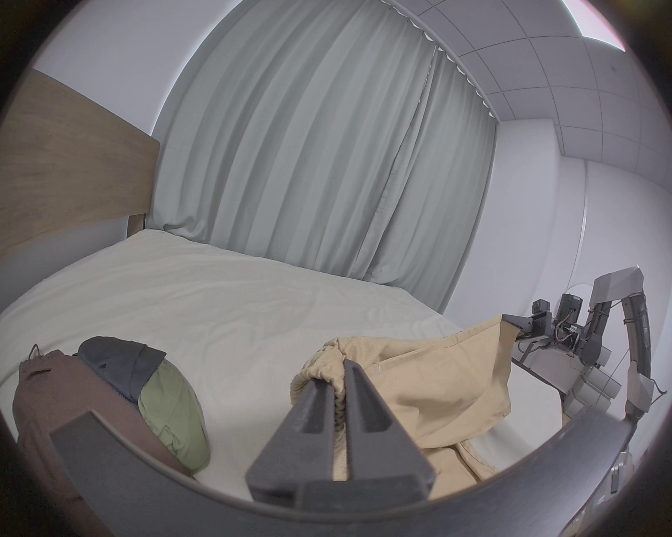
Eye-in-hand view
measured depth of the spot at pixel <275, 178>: 36.8 inches
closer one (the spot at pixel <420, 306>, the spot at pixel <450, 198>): the spot at pixel <420, 306>
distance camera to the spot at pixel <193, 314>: 14.5 inches
